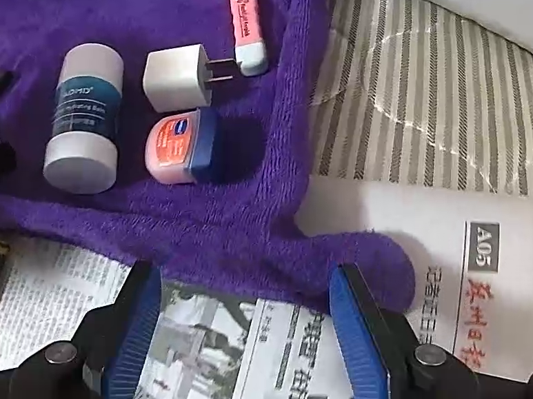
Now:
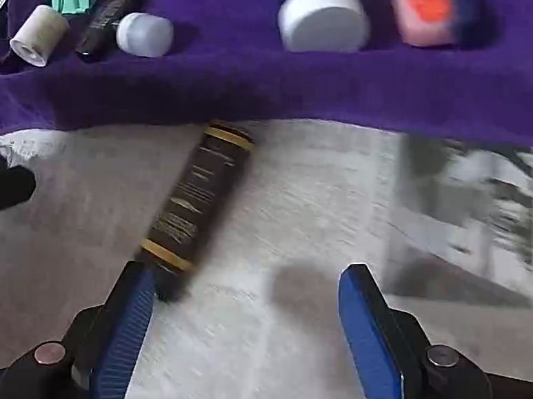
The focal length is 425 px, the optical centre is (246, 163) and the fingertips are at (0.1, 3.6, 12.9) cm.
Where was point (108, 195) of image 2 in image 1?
out of view
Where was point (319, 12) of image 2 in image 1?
[63, 161]
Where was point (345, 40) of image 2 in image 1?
[91, 182]
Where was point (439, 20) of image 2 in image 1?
[176, 162]
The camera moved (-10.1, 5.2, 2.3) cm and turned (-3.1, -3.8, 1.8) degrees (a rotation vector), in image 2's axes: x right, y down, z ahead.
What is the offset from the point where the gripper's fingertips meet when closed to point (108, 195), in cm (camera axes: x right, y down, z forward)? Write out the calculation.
Match in image 1: out of view, so can't triangulate
Depth by eye ≈ 19.5 cm
Right of the camera ≈ -6.6 cm
Down from the camera ≈ 1.5 cm
Offset = (right, down, depth) − fingertips = (-6.6, 1.5, 19.5) − (0.1, 3.6, 12.9) = (-6.7, -2.1, 6.6) cm
Between the fingers? no
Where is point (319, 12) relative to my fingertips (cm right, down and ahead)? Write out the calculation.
Match in image 1: (63, 161)
Lens distortion: too large to triangulate
Depth by eye ≈ 16.1 cm
Right of the camera ≈ 2.9 cm
Down from the camera ≈ -6.1 cm
Offset = (right, down, depth) − fingertips = (2.9, -6.1, 16.1) − (0.1, 3.6, 12.9) = (2.8, -9.7, 3.2) cm
Between the fingers? no
